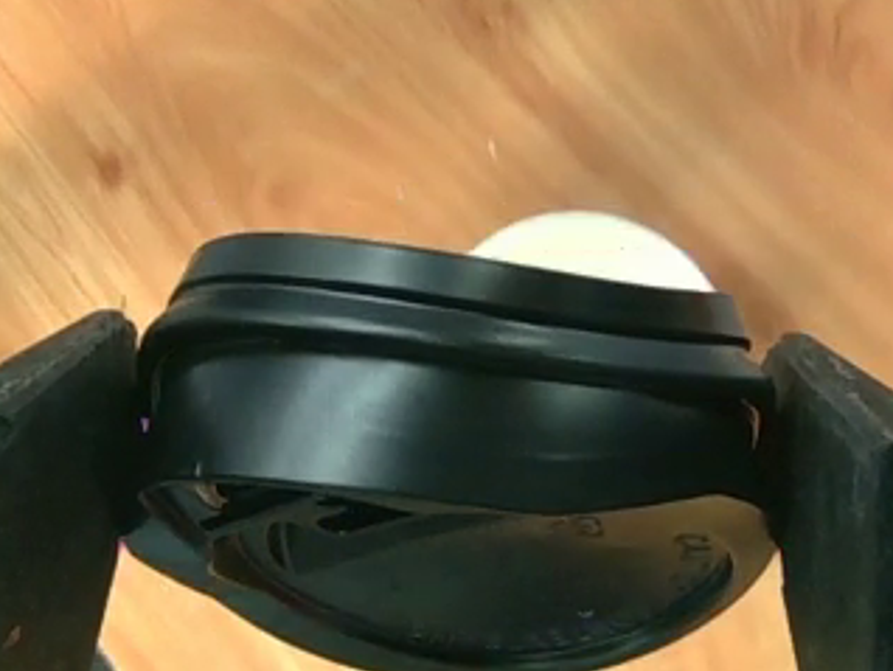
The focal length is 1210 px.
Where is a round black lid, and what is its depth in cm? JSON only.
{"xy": [456, 430], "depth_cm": 11.4}
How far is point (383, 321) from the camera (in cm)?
11.5
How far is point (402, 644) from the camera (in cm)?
15.3
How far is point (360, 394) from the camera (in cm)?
11.5
